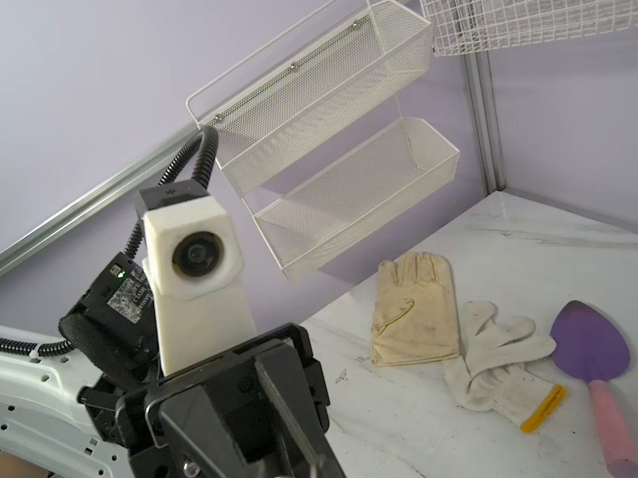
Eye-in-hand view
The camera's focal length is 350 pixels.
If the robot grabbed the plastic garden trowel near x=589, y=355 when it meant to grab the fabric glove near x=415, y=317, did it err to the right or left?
right
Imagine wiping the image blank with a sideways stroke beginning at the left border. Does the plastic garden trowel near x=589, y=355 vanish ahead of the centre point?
no
